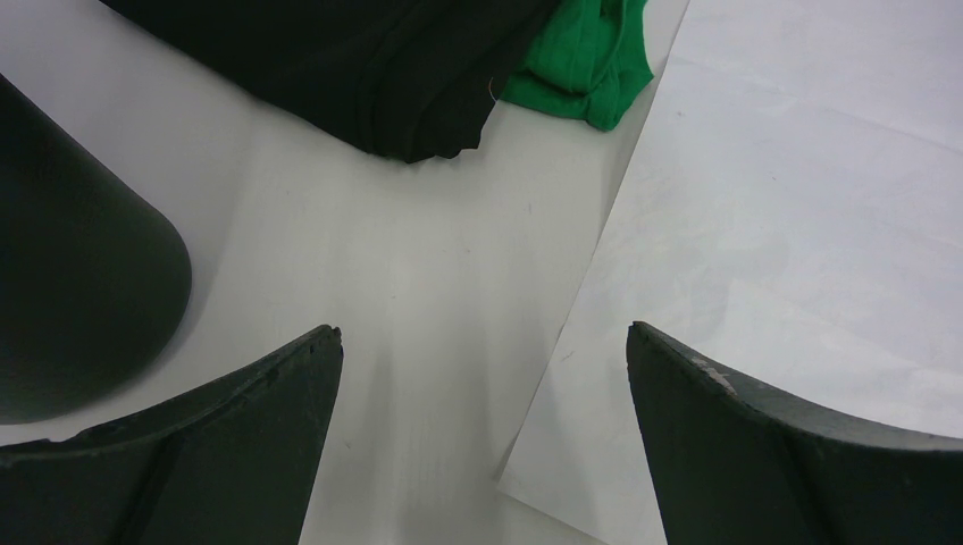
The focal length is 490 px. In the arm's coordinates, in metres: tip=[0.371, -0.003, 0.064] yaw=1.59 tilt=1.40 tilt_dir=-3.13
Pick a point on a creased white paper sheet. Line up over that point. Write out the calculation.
Creased white paper sheet: at (780, 250)
Spot straight below the gripper: (482, 385)
Error right in the picture ≈ 0.138 m
Error up in the picture ≈ 0.062 m
Picture right, in the arm's axes = (cos(yaw), sin(yaw)) = (cos(1.59), sin(1.59)) = (-0.019, 1.000)
Picture up, in the arm's axes = (-sin(yaw), cos(yaw)) = (-1.000, -0.019)
Move = error right × picture right + error up × picture up = 0.138 × (-0.019, 1.000) + 0.062 × (-1.000, -0.019) = (-0.065, 0.137) m
Goal = tip + move = (0.371, -0.003) + (-0.065, 0.137) = (0.306, 0.134) m
Distance to move = √((-0.065)² + 0.137²) = 0.152 m
Already lined up (within 0.02 m)? 0.152 ≥ 0.02, so no
